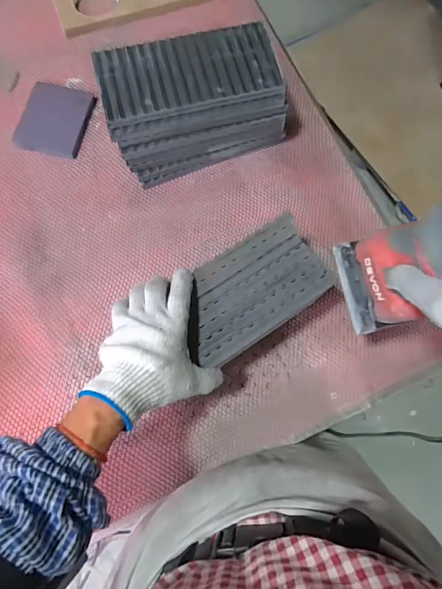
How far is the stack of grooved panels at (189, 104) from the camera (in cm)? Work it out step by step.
Endpoints: (106, 123), (284, 81)
Physical size ≈ 27.7 cm
Size in the image = sqrt((284 - 106)^2 + (123 - 81)^2) = 183 px
Focal length ≈ 390 px
Depth = focal length * physical size / size in the image = 390 * 27.7 / 183 = 59.0 cm
